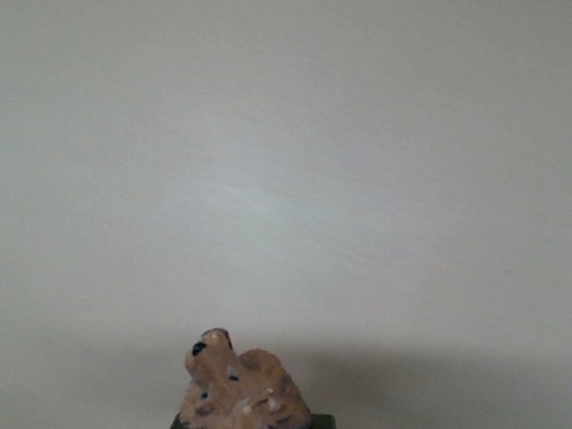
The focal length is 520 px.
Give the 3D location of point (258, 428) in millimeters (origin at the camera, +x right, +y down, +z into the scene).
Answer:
(-7, 57, 135)

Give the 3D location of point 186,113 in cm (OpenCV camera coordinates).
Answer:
(-4.5, -4.6, 24.2)

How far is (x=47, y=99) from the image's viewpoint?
0.247 metres

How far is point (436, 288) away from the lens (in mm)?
226

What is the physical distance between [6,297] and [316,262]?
143mm

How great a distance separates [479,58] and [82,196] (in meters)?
0.190

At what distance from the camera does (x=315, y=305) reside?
8.99 inches

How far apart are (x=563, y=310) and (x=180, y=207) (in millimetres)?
174

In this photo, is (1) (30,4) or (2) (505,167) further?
(1) (30,4)

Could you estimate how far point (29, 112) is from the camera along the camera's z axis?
0.247 m

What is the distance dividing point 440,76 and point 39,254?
0.199 m

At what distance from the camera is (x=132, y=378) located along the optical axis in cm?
22.9

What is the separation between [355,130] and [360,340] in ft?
0.306

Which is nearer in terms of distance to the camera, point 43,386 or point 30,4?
point 43,386

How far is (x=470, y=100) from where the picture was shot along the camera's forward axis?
0.773 ft

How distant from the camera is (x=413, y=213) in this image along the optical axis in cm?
23.1

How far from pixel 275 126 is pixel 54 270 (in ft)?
0.395

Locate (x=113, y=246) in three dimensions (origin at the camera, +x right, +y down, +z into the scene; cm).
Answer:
(-7.8, 1.5, 23.7)

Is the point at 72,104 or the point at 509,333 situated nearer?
the point at 509,333

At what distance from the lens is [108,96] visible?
0.245 m

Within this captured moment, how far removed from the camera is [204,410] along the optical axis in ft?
0.452
